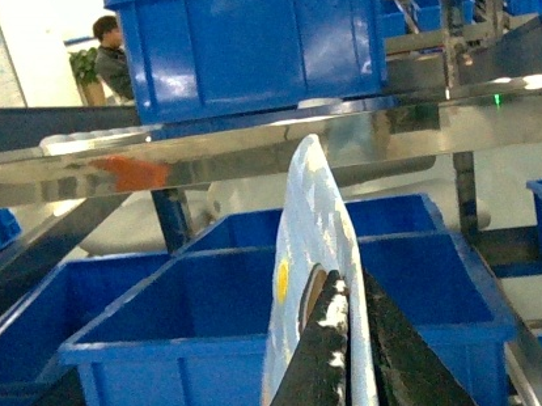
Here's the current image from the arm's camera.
Input: If I'm looking through this camera, how far away is the point at (x=123, y=351)? A rough figure will do.
Output: 0.56 metres
Input: Is it more than 0.3 metres from the camera to the point at (x=255, y=26)? Answer yes or no.
Output: yes
Input: distance camera the point at (x=405, y=349)
A rough figure will do.
Output: 0.08 metres
Input: what is distance of the point at (x=223, y=85) to the camera
A rough figure will do.
Output: 0.69 metres
Input: how far away is the point at (x=525, y=252) from the camera in this shot
A rough figure will do.
Output: 1.11 metres
